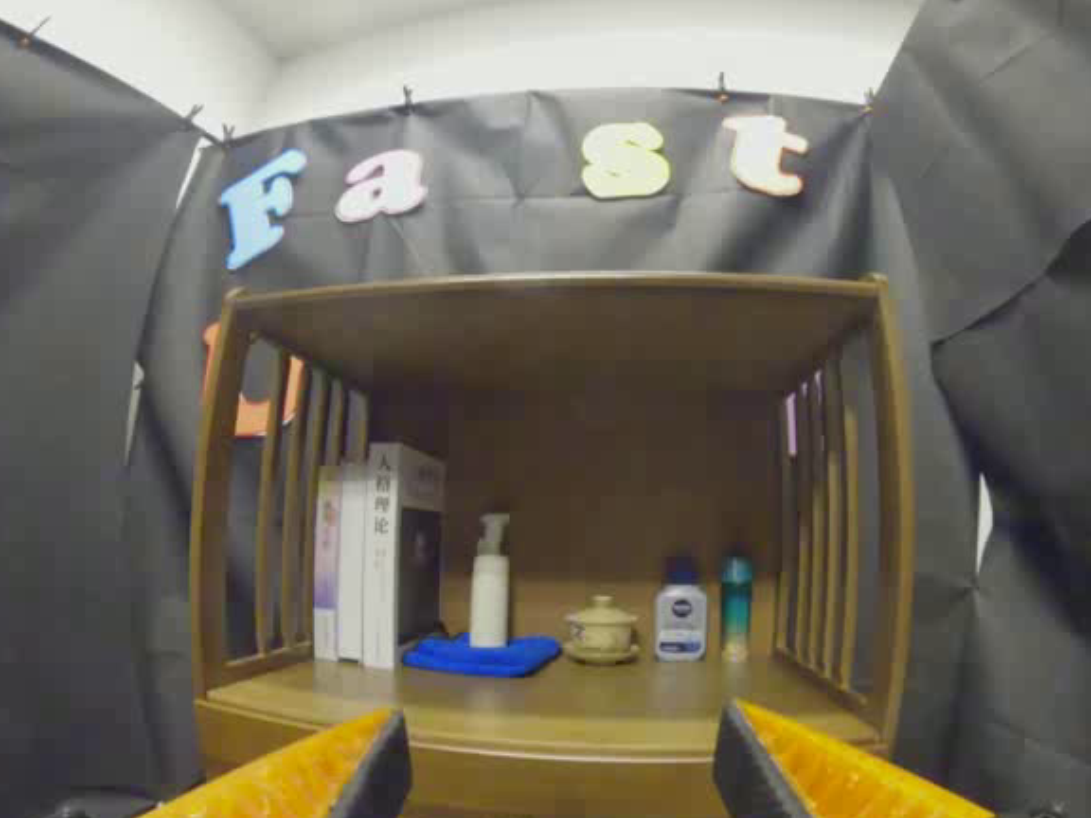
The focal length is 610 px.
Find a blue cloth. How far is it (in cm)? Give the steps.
Pixel: (442, 652)
Endpoints: (406, 654), (554, 657)
Size in pixels = √((554 − 406)² + (657 − 654)²) = 148 px
True size ≈ 15.7 cm
Distance = focal length × true size / size in pixels = 610 × 15.7 / 148 = 64.7 cm
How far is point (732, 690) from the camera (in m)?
0.531
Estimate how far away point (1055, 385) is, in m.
0.675
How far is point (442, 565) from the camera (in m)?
0.752
